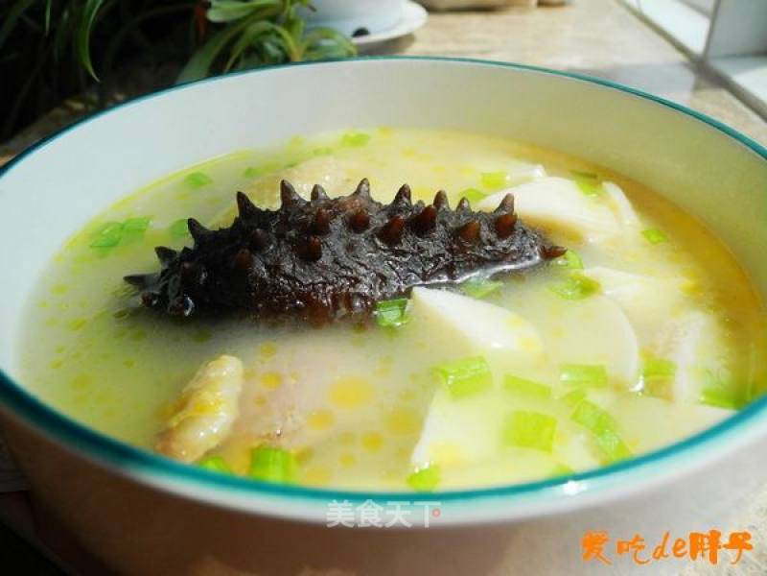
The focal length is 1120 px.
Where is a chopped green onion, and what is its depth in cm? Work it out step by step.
Location: (601, 429)
Edge pixels: (579, 403), (624, 458)
Size in pixels = sqrt((624 - 579)**2 + (458 - 403)**2) = 71 px
Actual size ~ 1.3 cm
Depth = focal length * actual size / size in pixels = 1120 * 1.3 / 71 = 20.5 cm
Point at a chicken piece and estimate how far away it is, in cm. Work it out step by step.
Location: (203, 411)
Edge pixels: (174, 458), (237, 358)
Size in pixels = sqrt((237 - 174)**2 + (458 - 358)**2) = 118 px
Actual size ~ 2.1 cm
Depth = focal length * actual size / size in pixels = 1120 * 2.1 / 118 = 19.9 cm
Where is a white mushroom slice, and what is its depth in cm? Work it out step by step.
Location: (560, 208)
Edge pixels: (488, 196), (620, 225)
Size in pixels = sqrt((620 - 488)**2 + (225 - 196)**2) = 135 px
Actual size ~ 3.2 cm
Depth = focal length * actual size / size in pixels = 1120 * 3.2 / 135 = 26.5 cm
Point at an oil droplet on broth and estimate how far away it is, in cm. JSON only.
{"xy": [352, 393], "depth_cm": 21.4}
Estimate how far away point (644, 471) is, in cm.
16.0
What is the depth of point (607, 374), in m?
0.216
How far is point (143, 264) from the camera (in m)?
0.253
